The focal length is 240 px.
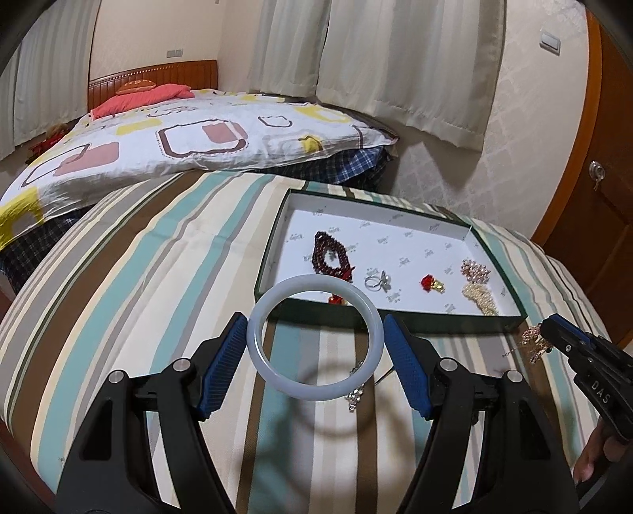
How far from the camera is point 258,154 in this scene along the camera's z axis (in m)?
0.63

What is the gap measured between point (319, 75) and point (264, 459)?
56.97 inches

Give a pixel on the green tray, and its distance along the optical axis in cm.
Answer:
[455,318], 21.0 cm

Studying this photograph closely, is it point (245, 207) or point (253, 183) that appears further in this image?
point (253, 183)

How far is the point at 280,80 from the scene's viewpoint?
1.14 m

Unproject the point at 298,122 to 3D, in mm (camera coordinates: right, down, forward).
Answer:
(-65, -482, 792)

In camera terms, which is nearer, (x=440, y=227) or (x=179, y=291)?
(x=179, y=291)

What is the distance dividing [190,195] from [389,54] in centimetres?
90.0

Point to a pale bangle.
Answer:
(315,338)

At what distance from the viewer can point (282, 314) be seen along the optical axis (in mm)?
214

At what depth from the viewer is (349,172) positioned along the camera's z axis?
33.95 inches

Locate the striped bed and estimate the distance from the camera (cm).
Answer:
(131, 285), 21.2 cm

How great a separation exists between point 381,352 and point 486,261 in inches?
12.69

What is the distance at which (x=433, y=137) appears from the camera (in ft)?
2.75

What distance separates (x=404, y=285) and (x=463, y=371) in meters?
0.22

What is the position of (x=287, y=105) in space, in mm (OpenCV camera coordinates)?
(-140, -712, 1001)

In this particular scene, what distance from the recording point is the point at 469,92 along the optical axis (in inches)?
22.38

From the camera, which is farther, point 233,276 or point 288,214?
point 288,214

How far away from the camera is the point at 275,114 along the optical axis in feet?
2.62

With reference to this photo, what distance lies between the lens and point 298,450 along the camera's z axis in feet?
0.43
